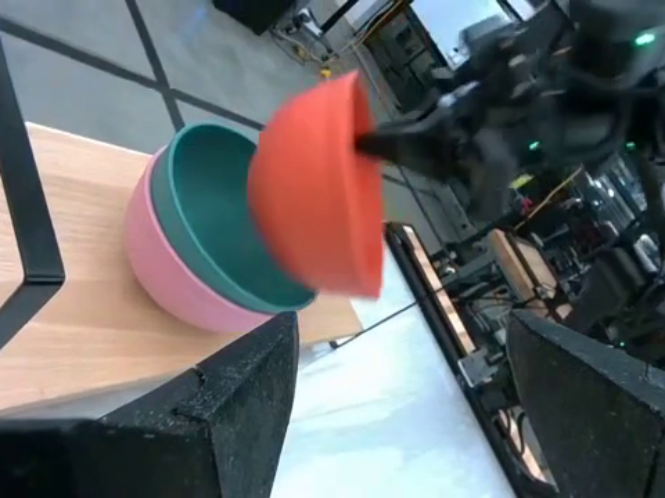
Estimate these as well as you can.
Compare the spot at pixel (201, 376) with the pale pink bowl at (165, 263): which one is closer to the camera? -> the spot at pixel (201, 376)
What's the depth of the spot at pixel (13, 157) in this frame in centimeters? -> 13.2 centimeters
Depth of the spot at pixel (322, 414) from the viewer in centimeters? -> 46.2 centimeters
between the spot at pixel (374, 410) and the spot at pixel (534, 310) which is further from camera -> the spot at pixel (534, 310)
How far apart are the spot at pixel (13, 157) and the pale pink bowl at (165, 263) in real space, point to point in centimeters? -> 10.8 centimeters
